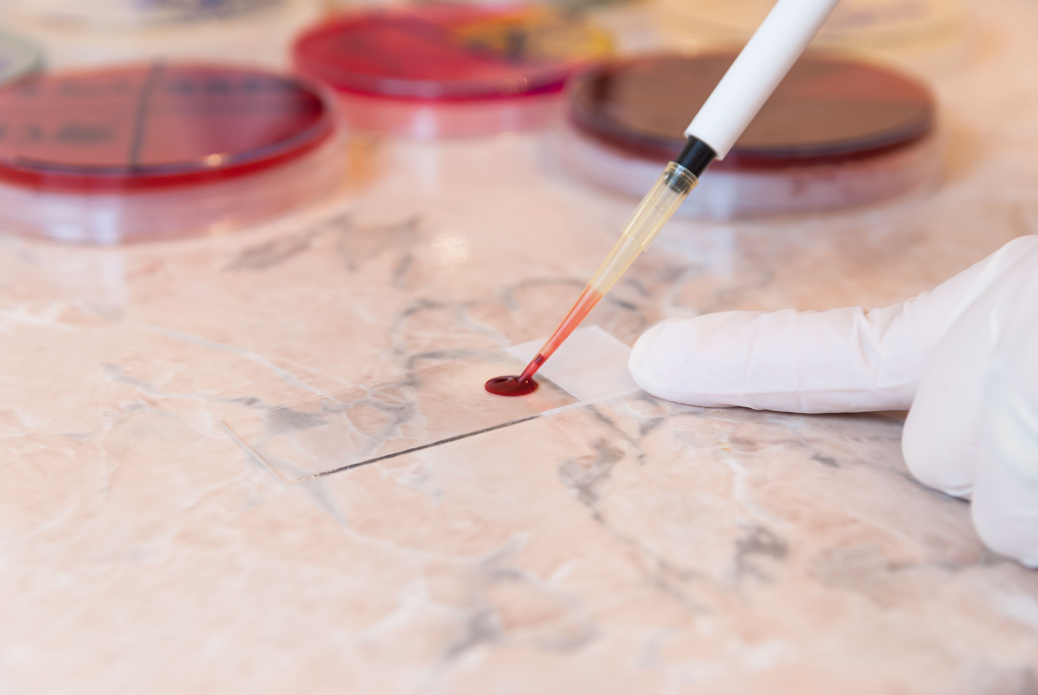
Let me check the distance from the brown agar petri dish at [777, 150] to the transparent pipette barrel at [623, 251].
roughly 88 mm
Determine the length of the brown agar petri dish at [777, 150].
roughly 88 mm
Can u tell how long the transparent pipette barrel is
roughly 48 mm
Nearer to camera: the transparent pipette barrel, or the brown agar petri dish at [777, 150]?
the transparent pipette barrel
